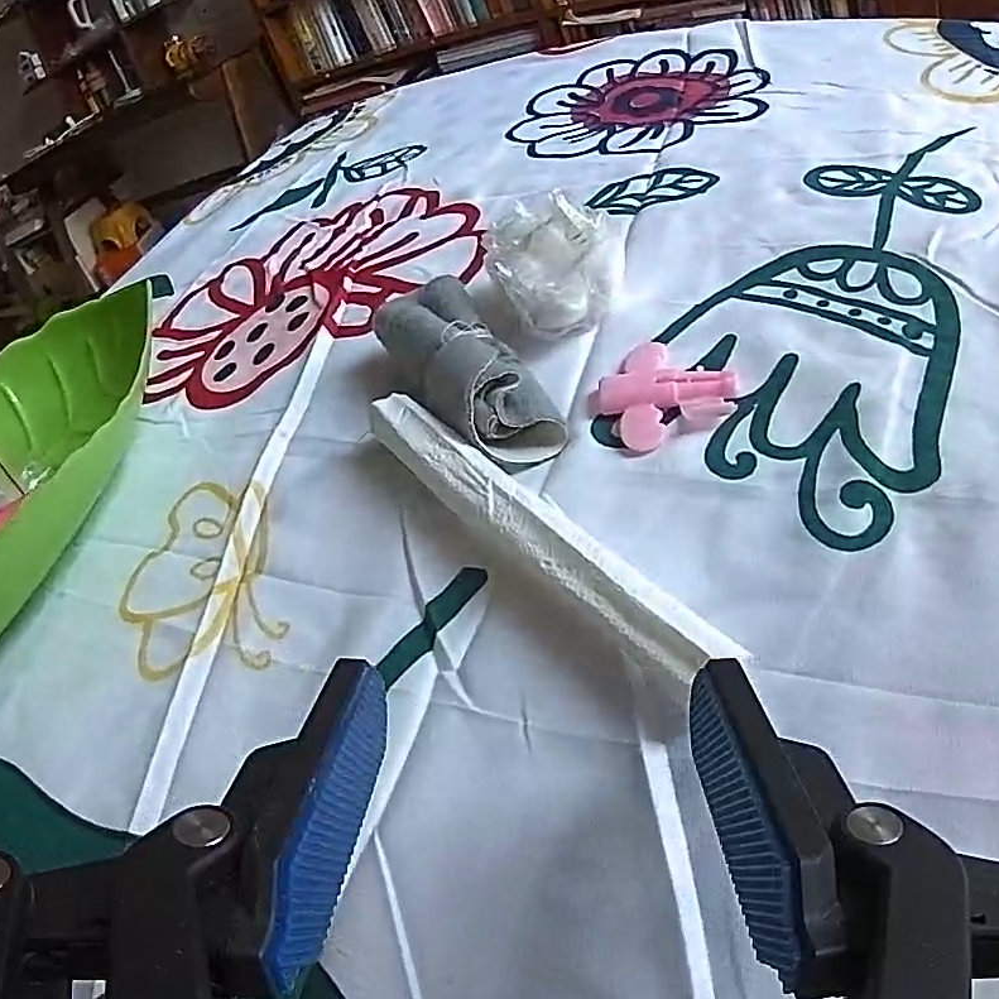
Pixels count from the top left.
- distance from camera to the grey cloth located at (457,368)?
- 21.7 cm.
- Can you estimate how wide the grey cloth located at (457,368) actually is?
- 2.8 cm.
